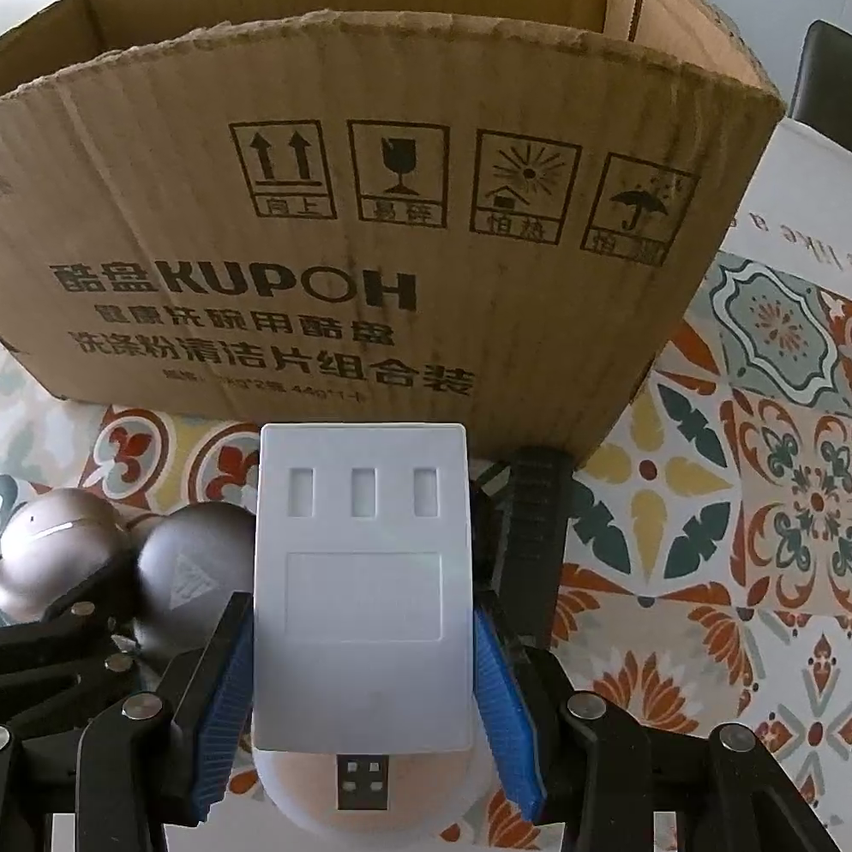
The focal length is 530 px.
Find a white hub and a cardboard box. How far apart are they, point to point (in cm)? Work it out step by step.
White hub: at (362, 577), depth ≈ 11.0 cm
Cardboard box: at (356, 243), depth ≈ 10.1 cm
Offset in the image plane ≈ 6.9 cm
Depth offset = 11.0 - 10.1 = 0.9 cm
Total distance = √(offset in the image plane² + depth offset²) = √(6.9² + 0.9²) = 7.0 cm
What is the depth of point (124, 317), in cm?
14.2
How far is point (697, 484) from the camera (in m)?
0.179
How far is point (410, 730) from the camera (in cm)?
10.0
